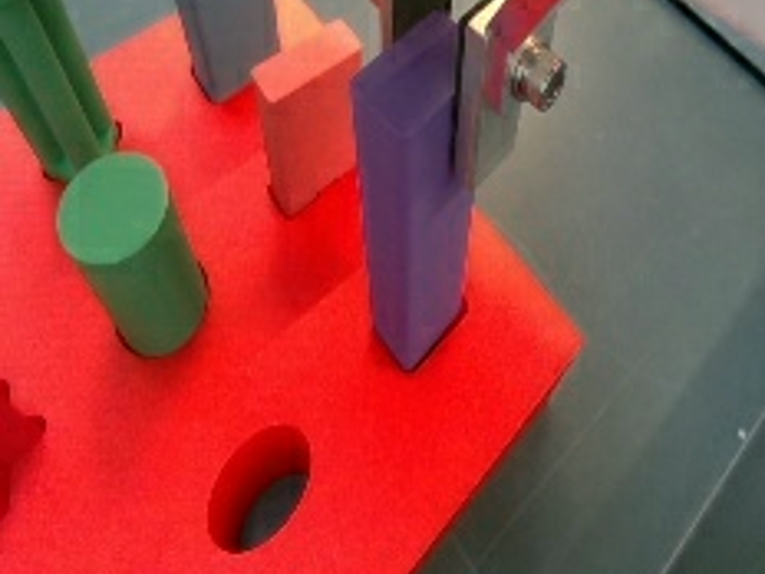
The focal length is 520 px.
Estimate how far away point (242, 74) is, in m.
0.246
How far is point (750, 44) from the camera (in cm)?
36.7
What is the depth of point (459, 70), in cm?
12.9
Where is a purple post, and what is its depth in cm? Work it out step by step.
Position in the image: (417, 212)
Edge pixels: (402, 37), (428, 352)
Size in pixels = √((428 − 402)² + (352 − 37)²) = 316 px
Real size ≈ 9.5 cm
Distance from the camera = focal length × real size ÷ size in pixels = 520 × 9.5 ÷ 316 = 15.6 cm
